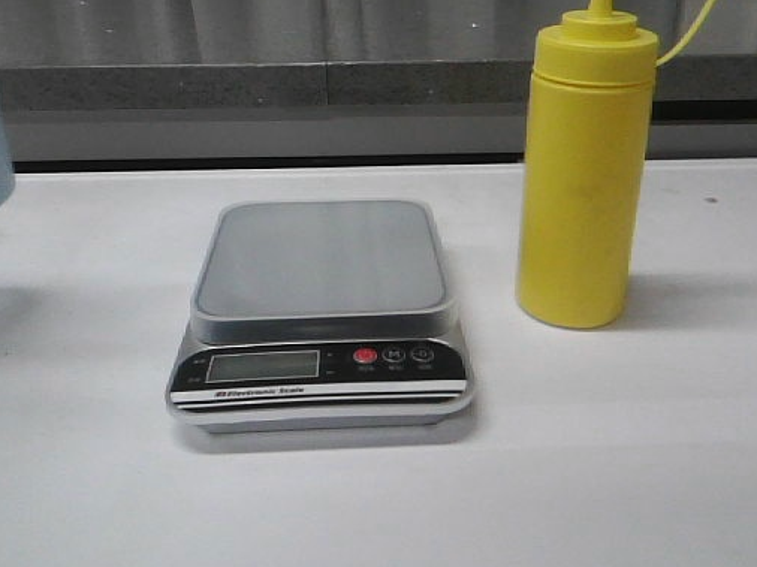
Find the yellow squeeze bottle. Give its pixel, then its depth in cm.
(587, 147), 38.1 cm
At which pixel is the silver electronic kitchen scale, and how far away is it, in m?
(323, 337), 0.378 m
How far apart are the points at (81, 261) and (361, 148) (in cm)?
27.2
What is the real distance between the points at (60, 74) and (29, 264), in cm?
20.1
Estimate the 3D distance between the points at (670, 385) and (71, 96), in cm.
52.4
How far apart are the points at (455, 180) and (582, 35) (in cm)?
26.8
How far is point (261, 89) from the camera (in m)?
0.631
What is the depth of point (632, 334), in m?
0.417
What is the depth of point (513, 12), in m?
1.251
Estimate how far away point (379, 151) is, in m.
0.681
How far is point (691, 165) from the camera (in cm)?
65.5
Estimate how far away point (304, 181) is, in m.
0.636
